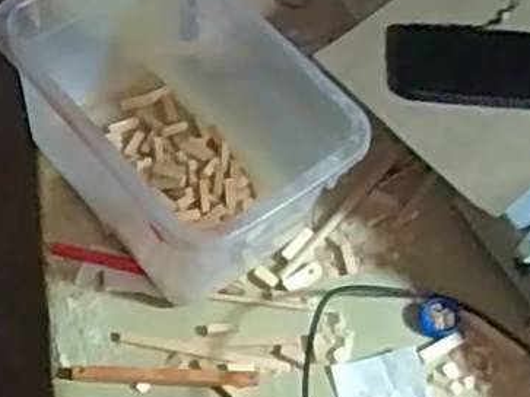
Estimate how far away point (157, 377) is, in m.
0.66
